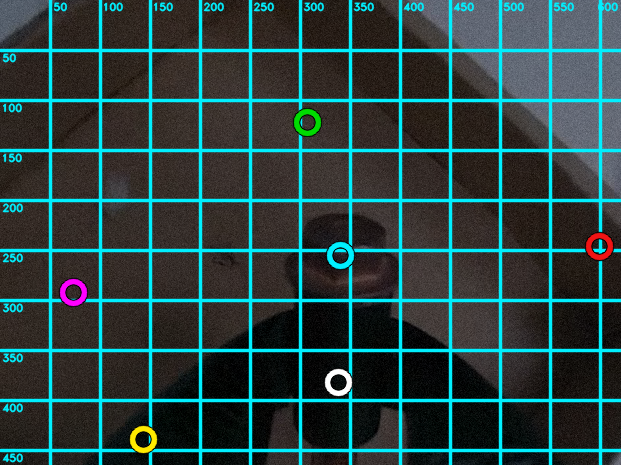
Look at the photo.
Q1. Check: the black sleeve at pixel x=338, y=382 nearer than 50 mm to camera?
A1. no

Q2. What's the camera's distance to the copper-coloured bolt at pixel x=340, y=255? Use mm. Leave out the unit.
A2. 108

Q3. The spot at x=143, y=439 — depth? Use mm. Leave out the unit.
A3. 91

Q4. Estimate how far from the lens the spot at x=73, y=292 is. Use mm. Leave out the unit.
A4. 162

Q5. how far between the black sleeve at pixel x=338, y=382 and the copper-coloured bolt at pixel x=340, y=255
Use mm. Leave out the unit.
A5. 27

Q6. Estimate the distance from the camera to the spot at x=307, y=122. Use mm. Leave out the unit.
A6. 174

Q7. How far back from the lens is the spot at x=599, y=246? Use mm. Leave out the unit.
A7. 143

